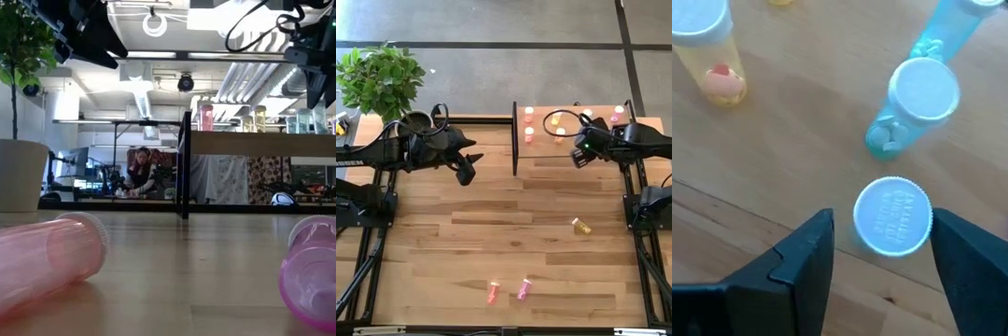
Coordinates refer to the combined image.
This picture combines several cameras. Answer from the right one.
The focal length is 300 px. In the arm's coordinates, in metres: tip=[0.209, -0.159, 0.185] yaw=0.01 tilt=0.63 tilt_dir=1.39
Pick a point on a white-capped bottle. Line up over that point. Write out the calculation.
White-capped bottle: at (893, 216)
Going straight down, the gripper lands at: (887, 219)
Gap right in the image ≈ -0.002 m
Gap up in the image ≈ 0.000 m
Image right, in the arm's axes = (cos(yaw), sin(yaw)) = (cos(0.01), sin(0.01)) = (1.000, 0.010)
Image up, in the arm's axes = (-sin(yaw), cos(yaw)) = (-0.010, 1.000)
Move = gap right × image right + gap up × image up = -0.002 × (1.000, 0.010) + 0.000 × (-0.010, 1.000) = (-0.002, 0.000) m
New position = tip + move = (0.209, -0.159) + (-0.002, 0.000) = (0.207, -0.159) m
Length of the move = √((-0.002)² + 0.000²) = 0.002 m
Lined up before moving (within 0.02 m)? 0.002 < 0.02, so yes
